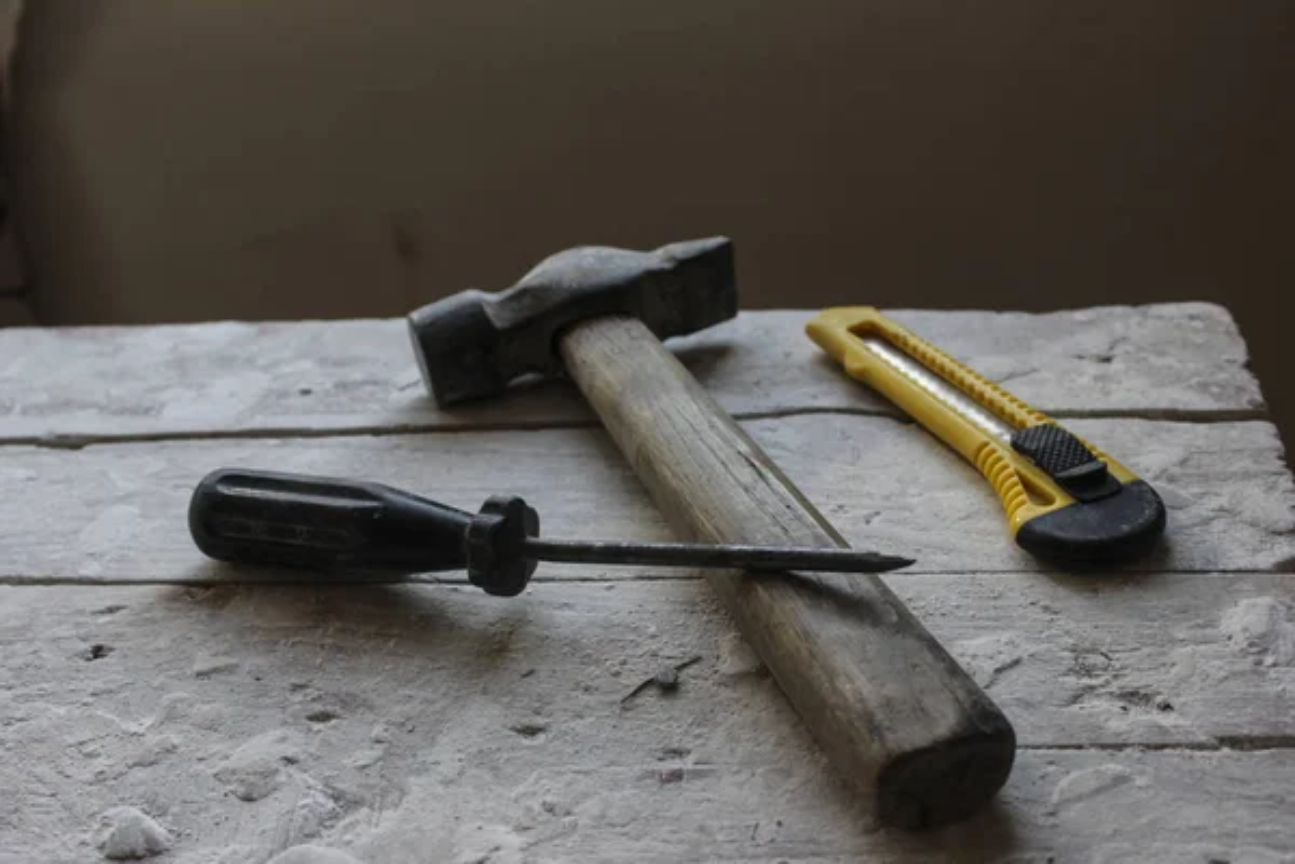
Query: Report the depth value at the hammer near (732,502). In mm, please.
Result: About 550 mm.
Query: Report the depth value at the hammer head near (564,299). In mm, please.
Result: About 668 mm.
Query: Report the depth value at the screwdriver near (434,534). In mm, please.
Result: About 542 mm.
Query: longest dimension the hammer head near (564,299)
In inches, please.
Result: About 4.5 in.
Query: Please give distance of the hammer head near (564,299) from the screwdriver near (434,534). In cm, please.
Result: About 15.0 cm.
